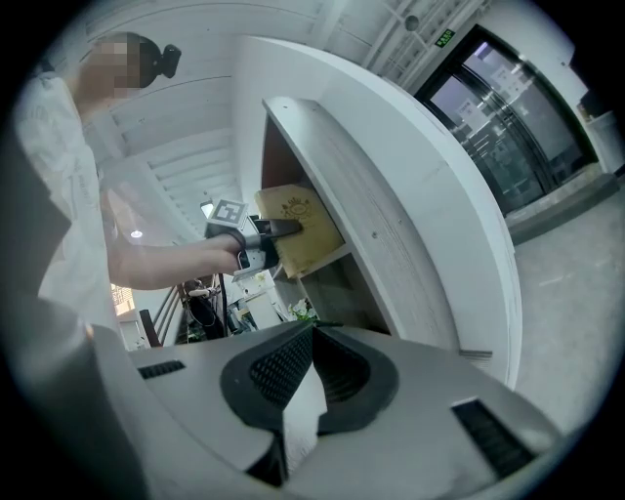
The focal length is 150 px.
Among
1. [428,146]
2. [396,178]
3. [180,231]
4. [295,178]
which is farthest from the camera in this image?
[180,231]

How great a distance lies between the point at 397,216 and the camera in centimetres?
20.0

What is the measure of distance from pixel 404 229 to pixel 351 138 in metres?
0.197

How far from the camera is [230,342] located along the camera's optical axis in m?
0.065

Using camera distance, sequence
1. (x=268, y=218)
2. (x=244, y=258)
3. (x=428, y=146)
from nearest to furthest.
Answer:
(x=428, y=146) → (x=244, y=258) → (x=268, y=218)

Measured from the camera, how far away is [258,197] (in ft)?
1.109

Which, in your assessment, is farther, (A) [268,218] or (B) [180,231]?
(B) [180,231]

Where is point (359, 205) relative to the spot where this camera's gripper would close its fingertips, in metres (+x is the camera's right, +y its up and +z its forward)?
(0.067, 0.104, 0.071)

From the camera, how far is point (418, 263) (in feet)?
0.602

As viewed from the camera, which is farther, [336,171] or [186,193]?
[186,193]

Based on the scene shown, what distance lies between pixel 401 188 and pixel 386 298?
173 mm

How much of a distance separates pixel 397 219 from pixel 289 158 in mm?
300

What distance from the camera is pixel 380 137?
0.198m

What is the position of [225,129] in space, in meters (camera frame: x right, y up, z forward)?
(-1.035, 1.383, 1.317)

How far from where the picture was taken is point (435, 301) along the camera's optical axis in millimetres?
174

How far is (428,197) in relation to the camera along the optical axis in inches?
6.93

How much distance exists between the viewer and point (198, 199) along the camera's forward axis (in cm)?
216.0

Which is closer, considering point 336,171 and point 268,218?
point 336,171

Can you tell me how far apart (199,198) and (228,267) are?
2785 millimetres

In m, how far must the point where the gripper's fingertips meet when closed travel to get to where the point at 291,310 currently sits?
0.616

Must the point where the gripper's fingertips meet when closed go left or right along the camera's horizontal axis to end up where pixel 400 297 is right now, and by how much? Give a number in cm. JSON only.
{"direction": "right", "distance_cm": 11.1}

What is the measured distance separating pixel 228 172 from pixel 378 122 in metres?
2.541

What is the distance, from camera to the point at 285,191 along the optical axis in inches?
14.41

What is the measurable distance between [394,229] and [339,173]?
108mm

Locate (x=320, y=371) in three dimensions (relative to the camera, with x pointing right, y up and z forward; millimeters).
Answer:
(6, -93, 89)

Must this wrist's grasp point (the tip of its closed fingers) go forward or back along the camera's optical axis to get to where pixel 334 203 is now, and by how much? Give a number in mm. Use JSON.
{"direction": "forward", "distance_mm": 58}

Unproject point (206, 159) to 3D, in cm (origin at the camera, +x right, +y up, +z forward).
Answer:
(-144.8, 118.1, 158.4)
